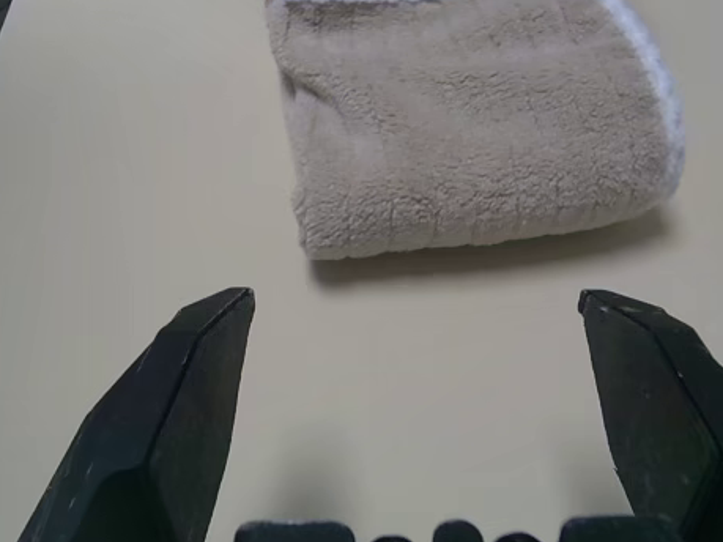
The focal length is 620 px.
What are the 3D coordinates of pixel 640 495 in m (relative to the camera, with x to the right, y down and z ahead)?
(0.043, 0.035, 0.097)

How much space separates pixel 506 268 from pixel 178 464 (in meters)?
0.159

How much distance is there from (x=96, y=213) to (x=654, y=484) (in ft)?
0.663

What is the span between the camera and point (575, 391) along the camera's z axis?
0.195 meters

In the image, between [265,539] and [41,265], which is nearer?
[265,539]

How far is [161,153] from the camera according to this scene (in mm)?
248

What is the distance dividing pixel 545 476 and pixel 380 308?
7.2 centimetres

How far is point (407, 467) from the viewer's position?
0.582 feet

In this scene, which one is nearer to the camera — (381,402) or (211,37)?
(381,402)

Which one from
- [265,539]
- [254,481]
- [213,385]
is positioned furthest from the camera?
[254,481]

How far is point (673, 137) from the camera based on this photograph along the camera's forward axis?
7.62 inches

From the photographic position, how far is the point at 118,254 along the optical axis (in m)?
0.217

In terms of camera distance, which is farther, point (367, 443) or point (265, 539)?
point (367, 443)

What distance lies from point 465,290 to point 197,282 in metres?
0.092

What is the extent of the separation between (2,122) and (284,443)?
7.32 inches

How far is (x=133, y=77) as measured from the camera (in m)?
0.277

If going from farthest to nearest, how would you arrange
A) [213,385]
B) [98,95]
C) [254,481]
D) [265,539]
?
[98,95] > [254,481] > [213,385] > [265,539]

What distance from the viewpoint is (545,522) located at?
17.0cm

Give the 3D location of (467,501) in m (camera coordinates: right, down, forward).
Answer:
(0.029, 0.064, 0.172)

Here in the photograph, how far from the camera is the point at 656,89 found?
19.7 centimetres

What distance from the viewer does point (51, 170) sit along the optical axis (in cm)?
23.8

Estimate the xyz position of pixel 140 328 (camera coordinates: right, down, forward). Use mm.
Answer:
(-71, 19, 199)

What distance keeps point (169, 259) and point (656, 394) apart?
167mm
